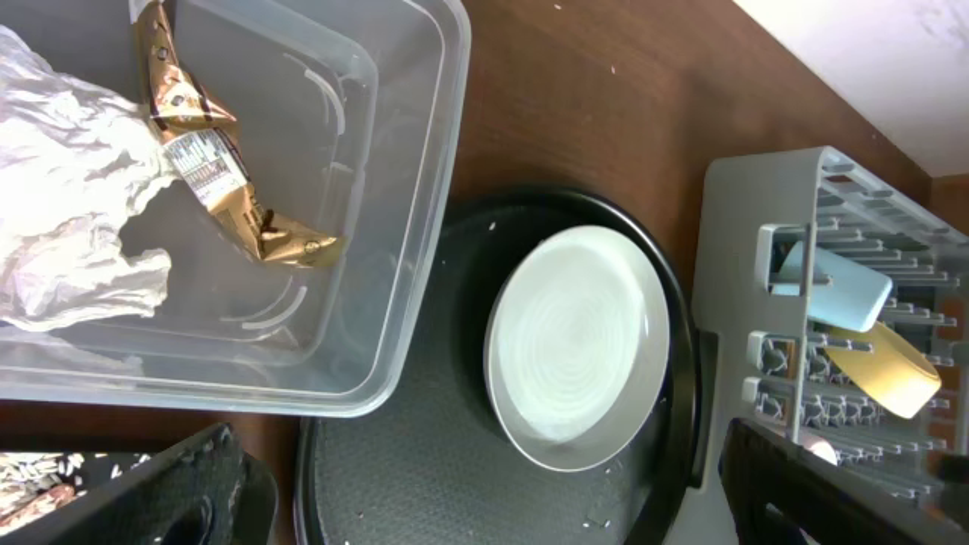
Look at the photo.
To line the gripper up with the gold wrapper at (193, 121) in its own frame, it must move 0.037 m up.
The forward distance from the fingertips along the gripper's axis to the gold wrapper is 0.153 m.
Relative to my fingers, the gold wrapper is on my left.
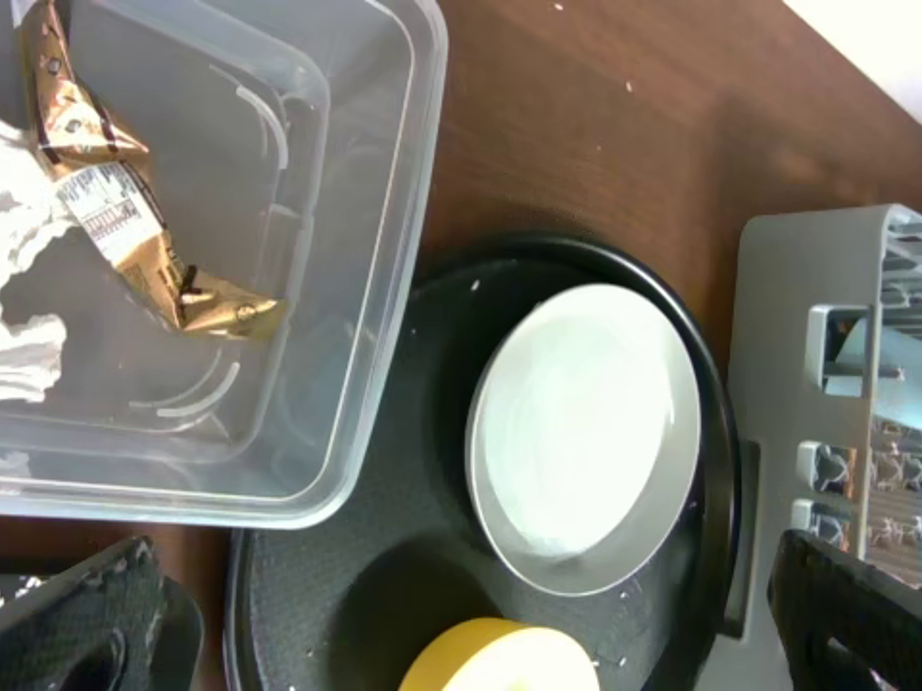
To line the gripper up with the gold wrapper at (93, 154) in its own frame, it must move 0.038 m up.
The forward distance from the fingertips along the gripper's axis to the gold wrapper is 0.152 m.
Relative to my fingers, the gold wrapper is on my left.
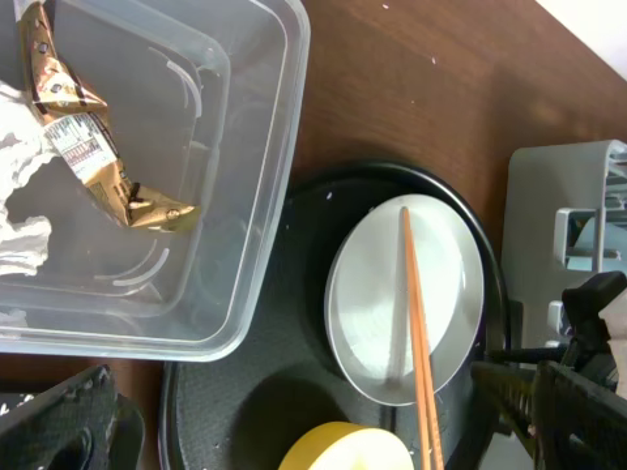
To line the gripper up with the wooden chopstick at (426, 405) in its own frame, it must move 0.232 m down.
The forward distance from the fingertips along the gripper's axis to the wooden chopstick at (426, 405) is 0.204 m.
Relative to my fingers, the gold wrapper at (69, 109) is on my left.
